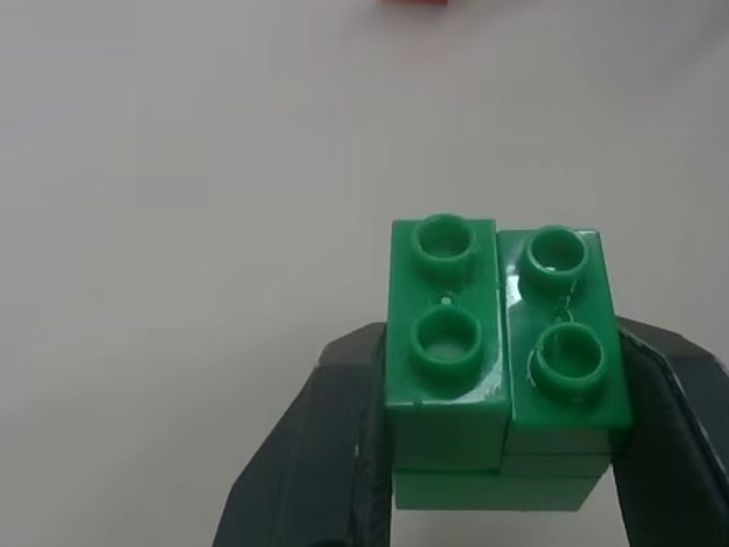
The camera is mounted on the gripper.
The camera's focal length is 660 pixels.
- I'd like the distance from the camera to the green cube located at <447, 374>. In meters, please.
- 0.081 m
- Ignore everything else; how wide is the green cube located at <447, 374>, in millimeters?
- 15 mm
